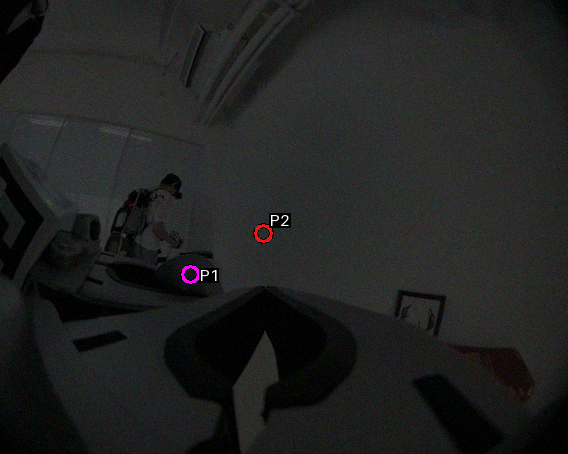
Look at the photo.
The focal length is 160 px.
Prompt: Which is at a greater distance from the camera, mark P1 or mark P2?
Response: Mark P2

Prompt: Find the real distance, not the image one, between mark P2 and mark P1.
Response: ~98.6 centimeters

